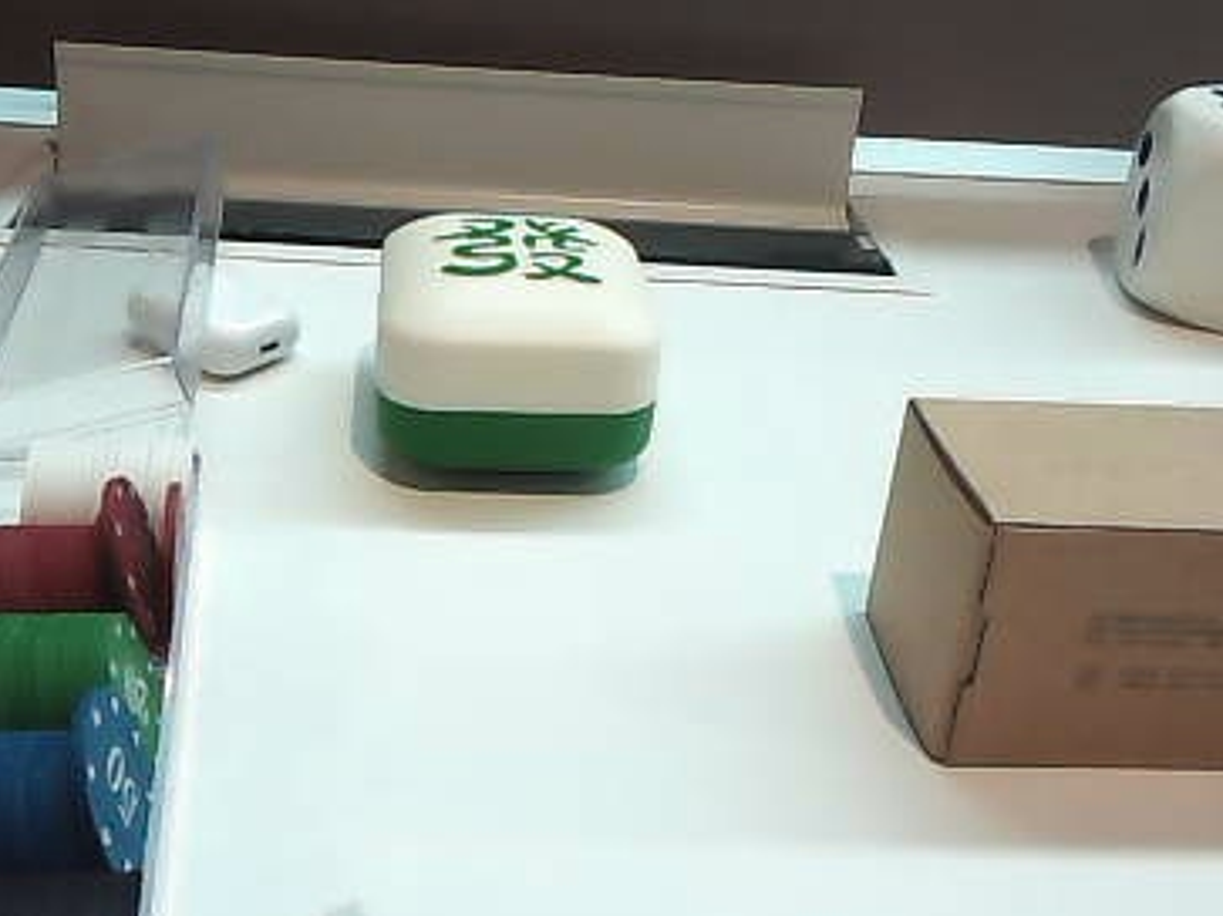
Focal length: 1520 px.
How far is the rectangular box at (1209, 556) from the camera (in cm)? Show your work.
Real size ≈ 8.8 cm
Opposite edges: (1206, 767), (1212, 414)
Size in pixels = √((1212 - 1206)² + (767 - 414)²) = 353 px
Distance = focal length · real size / size in pixels = 1520 · 8.8 / 353 = 37.9 cm
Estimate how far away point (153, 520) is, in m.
0.370
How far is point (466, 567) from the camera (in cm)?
43.1
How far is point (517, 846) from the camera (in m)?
0.335
